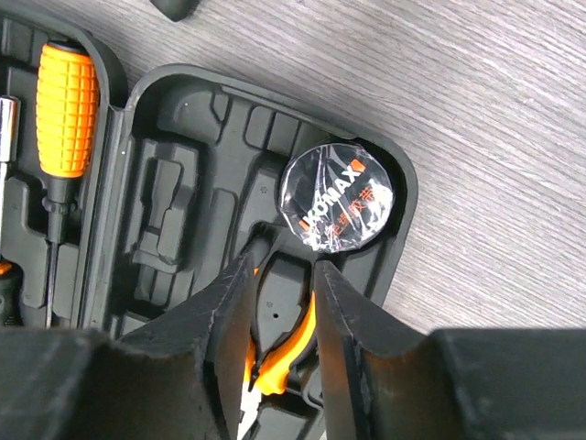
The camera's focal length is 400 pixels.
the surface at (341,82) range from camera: 20cm.
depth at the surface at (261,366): 23cm.
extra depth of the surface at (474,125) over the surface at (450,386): 16cm.
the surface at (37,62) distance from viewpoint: 21cm.
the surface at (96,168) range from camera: 20cm.
